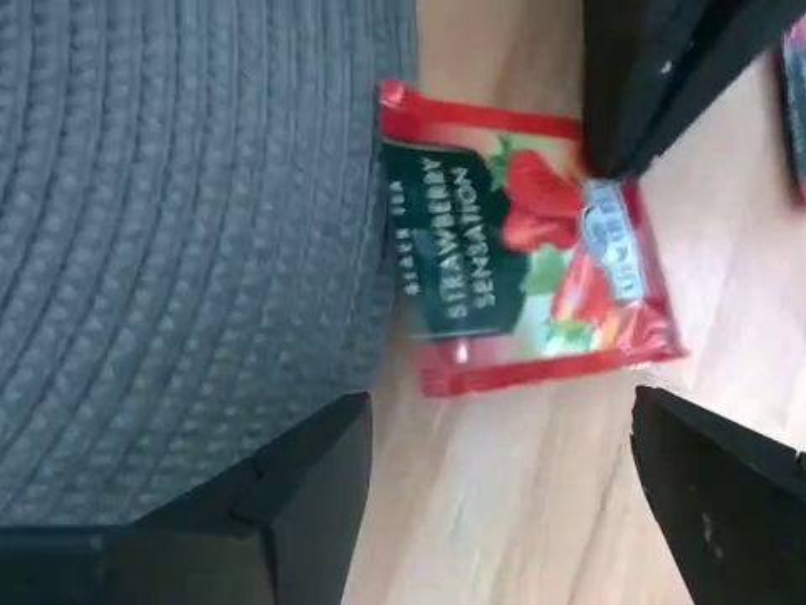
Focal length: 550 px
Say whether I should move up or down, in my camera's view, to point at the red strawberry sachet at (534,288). up
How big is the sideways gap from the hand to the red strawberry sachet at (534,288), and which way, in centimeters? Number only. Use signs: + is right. 0.9
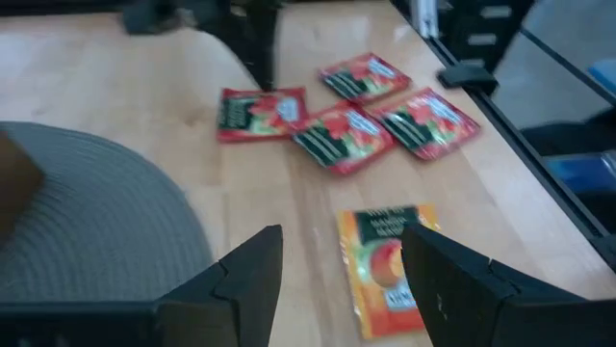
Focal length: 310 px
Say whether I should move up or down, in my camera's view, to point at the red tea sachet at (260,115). up
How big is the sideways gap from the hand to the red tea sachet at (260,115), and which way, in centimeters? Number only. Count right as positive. -5.3
